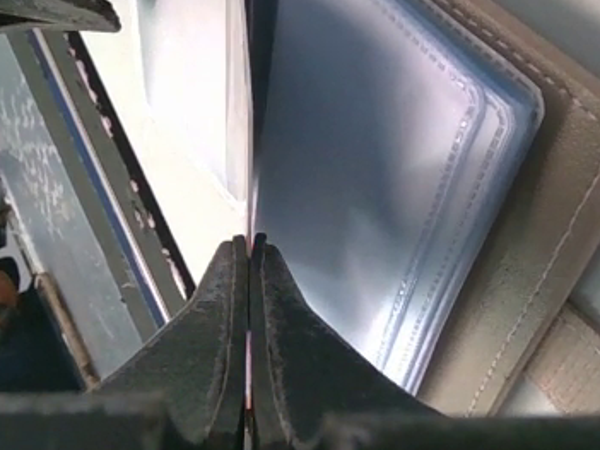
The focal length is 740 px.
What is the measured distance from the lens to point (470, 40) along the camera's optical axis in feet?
0.348

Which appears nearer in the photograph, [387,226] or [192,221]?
[387,226]

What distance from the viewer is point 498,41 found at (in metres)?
0.104

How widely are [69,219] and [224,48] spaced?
363 millimetres

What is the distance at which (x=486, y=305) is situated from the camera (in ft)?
0.425

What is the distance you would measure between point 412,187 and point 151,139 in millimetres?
182

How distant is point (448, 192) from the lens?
0.115 m

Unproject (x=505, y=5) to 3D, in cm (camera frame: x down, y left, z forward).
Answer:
(-3.3, -3.1, 11.0)

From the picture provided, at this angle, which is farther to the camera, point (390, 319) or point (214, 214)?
point (214, 214)

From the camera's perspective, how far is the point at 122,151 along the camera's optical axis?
33.1 centimetres

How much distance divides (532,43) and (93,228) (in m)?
0.361

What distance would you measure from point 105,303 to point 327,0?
404 millimetres

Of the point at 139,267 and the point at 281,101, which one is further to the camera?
the point at 139,267

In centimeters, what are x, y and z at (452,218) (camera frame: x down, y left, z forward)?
(-0.1, -2.3, 11.7)

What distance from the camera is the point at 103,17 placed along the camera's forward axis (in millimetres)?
185

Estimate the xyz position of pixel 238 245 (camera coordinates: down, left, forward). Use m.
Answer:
(0.004, 0.012, 0.143)

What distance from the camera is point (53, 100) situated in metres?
0.397

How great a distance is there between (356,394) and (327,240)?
0.074 m

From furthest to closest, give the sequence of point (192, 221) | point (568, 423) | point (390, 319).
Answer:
point (192, 221)
point (390, 319)
point (568, 423)

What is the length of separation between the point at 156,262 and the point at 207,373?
0.269 meters

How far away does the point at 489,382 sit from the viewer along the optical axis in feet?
0.453

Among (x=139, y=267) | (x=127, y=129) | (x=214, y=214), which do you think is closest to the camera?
(x=214, y=214)

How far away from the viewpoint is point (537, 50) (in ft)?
0.331
